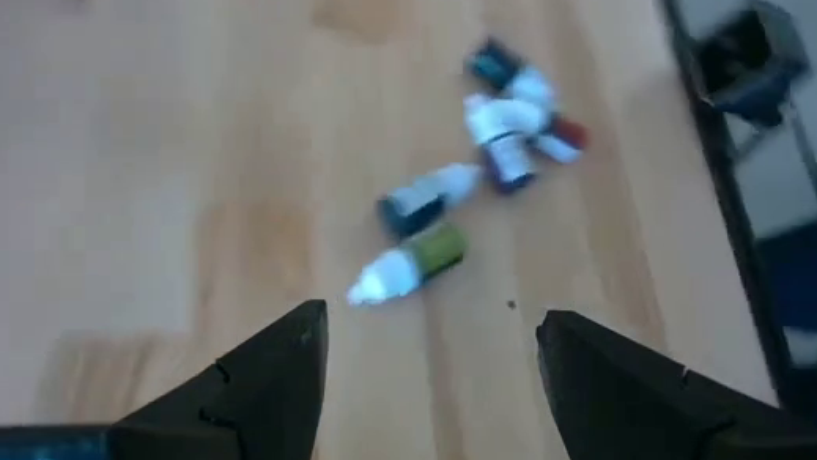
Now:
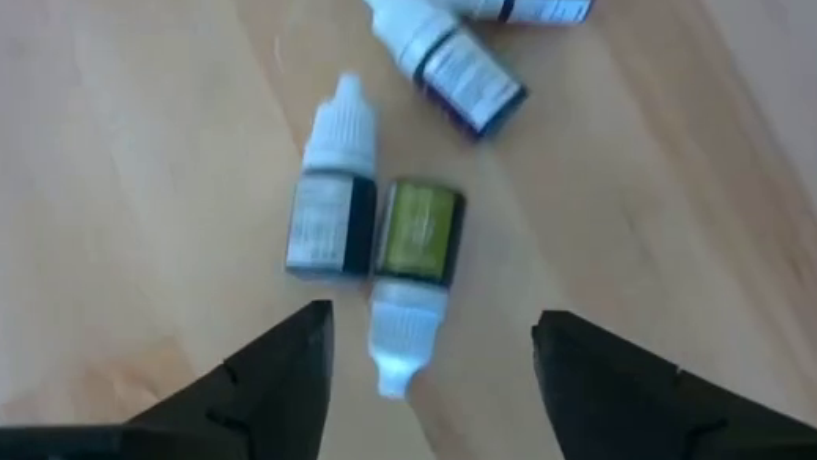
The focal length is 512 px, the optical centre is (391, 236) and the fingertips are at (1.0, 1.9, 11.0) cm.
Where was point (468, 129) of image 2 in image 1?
[499, 184]
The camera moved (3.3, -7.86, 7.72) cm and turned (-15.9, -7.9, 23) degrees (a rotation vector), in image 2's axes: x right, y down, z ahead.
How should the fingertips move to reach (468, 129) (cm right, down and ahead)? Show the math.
Same point in image 1: (499, 184)
Lens distortion: small
With the camera's turn undone = (499, 184) rotated by (15.9, 7.9, -23) degrees = (523, -29)
Parallax in y = -29 - 129 = -158 px
Pixels from centre = -29 - 236 = -265 px
Depth = (focal length * move down - pixels from centre * move ahead) / parallax = (512 * (-7.86) - (-265) * 7.72) / (-158) = (-4024.32 - (-2045.8)) / (-158) = -1978.52 / (-158) = 12.5 cm
Right of the camera = (x - centre x) * depth / focal length = (468 - 391) * 12.5 / 512 = 1.9 cm
Down from the camera = (y - centre y) * depth / focal length = (129 - 236) * 12.5 / 512 = -2.6 cm
Offset = (right, down, depth) - fingertips = (1.9, -2.6, 12.5) - (1.0, 1.9, 11.0) = (0.9, -4.5, 1.5) cm
Would the fingertips close on that exact spot? no
